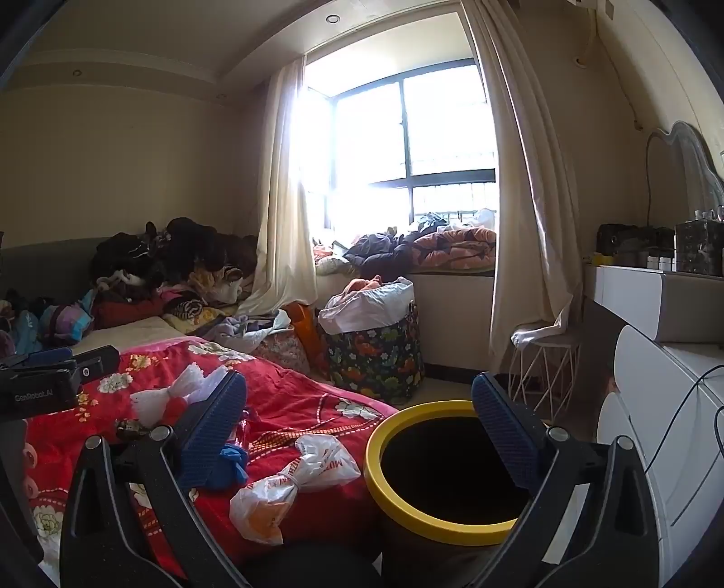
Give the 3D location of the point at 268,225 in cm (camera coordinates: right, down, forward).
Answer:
(-66.1, -52.1, 187.7)

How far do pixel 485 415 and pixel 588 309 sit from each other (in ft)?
4.547

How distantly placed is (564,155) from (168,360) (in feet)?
5.937

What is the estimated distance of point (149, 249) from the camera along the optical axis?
1480mm

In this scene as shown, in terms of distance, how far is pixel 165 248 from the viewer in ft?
4.981

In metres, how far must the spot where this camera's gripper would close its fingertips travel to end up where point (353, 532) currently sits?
0.279

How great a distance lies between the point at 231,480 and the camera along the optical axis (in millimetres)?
235

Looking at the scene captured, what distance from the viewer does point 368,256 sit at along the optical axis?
178.8 cm

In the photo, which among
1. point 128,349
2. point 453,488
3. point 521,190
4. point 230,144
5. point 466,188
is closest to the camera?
point 453,488

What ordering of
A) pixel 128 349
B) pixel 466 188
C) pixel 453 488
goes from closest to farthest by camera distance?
pixel 453 488
pixel 128 349
pixel 466 188

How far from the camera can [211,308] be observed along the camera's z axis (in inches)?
66.86

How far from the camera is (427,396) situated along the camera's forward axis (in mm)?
1395

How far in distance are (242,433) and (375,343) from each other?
97.2cm

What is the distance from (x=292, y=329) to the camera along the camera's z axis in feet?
5.510

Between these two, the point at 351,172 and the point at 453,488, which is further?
the point at 351,172

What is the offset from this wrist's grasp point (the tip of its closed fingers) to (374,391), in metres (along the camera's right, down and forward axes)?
(0.073, 0.432, 1.208)

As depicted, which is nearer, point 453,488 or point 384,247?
point 453,488

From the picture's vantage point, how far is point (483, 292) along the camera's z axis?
4.533 ft

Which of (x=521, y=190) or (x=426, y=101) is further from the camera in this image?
(x=426, y=101)

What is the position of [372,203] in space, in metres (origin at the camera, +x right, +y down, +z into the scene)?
(0.116, -0.870, 2.468)

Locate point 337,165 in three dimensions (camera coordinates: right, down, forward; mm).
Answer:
(-236, -1381, 2659)

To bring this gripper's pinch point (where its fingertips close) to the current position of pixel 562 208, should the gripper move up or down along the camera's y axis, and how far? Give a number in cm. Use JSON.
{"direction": "up", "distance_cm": 43.3}

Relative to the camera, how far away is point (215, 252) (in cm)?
166.8

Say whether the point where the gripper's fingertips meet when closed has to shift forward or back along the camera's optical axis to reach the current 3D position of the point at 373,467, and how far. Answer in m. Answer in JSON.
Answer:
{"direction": "forward", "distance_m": 0.135}

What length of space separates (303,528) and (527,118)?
5.103 ft

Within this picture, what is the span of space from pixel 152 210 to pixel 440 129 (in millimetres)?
2631

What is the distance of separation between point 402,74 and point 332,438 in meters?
3.032
